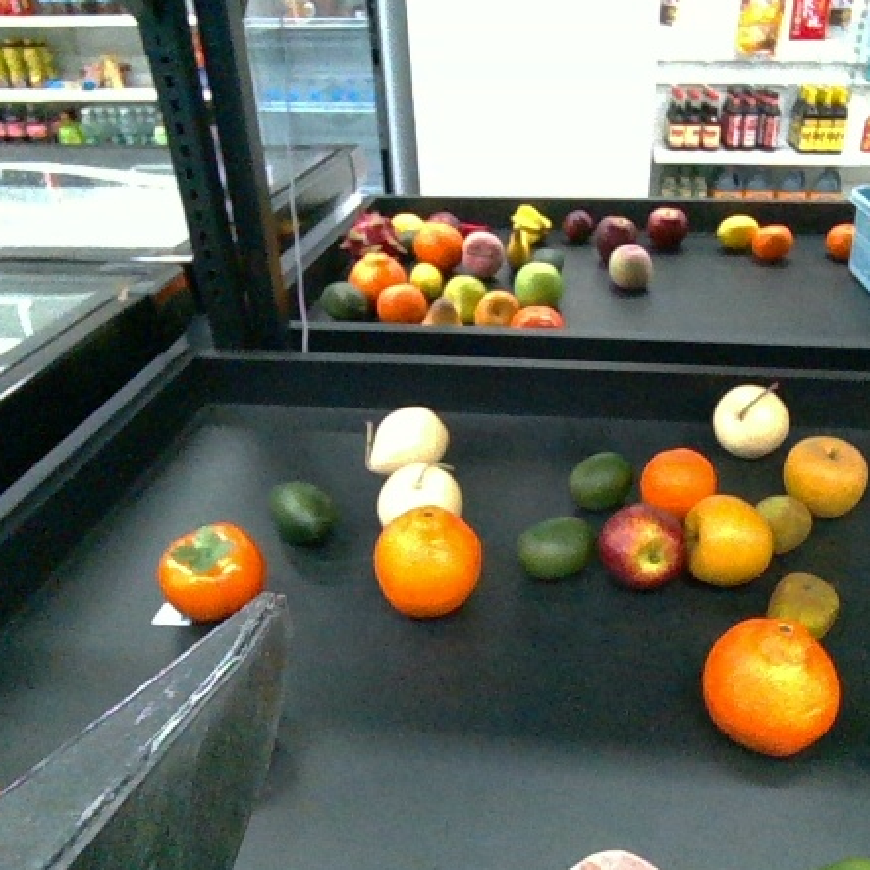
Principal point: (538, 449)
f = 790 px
(1) Find the apple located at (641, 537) in the camera frame (x right, y down, z forward) and report its coordinates in centimeters.
Solution: (9.5, 8.1, 72.1)
(2) position of the lemon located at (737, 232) wrt camera, x right, y down, z forward, units centimeters?
Solution: (43.1, -46.8, 168.6)
